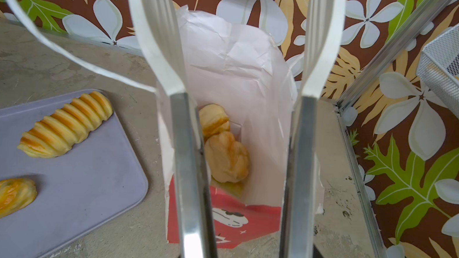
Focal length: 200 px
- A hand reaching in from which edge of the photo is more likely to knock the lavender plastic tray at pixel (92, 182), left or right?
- Left.
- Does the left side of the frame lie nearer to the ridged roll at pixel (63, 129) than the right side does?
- Yes.
